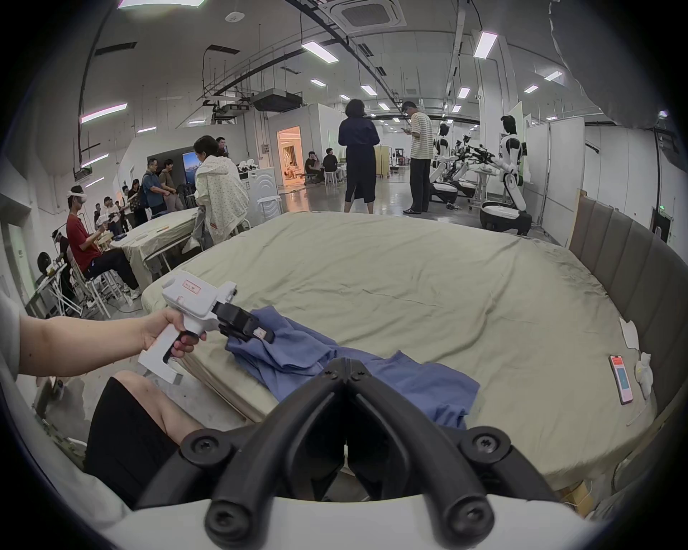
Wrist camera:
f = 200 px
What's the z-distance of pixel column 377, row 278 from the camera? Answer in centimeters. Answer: Approximately 60.1 centimeters
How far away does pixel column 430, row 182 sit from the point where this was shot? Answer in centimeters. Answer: Approximately 344.1 centimeters
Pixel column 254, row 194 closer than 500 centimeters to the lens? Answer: Yes
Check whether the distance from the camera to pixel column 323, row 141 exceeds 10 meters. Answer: No
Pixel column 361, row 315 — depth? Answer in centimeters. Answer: Approximately 46.7 centimeters
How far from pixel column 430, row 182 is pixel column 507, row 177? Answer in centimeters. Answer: Approximately 177.2 centimeters
